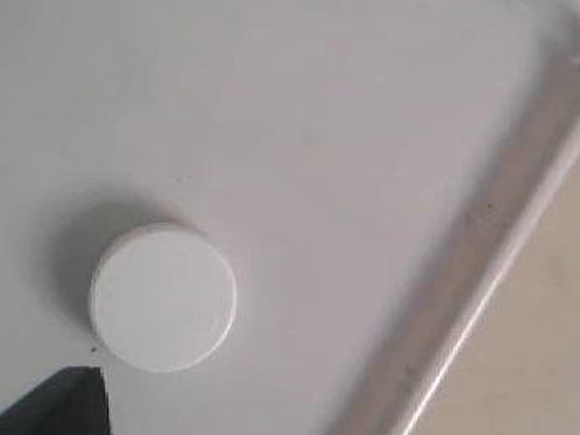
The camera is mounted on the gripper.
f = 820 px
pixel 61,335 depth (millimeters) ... 237
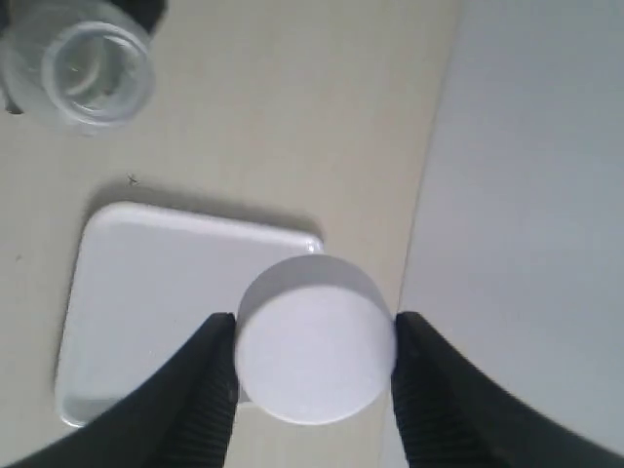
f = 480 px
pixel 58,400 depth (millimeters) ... 396
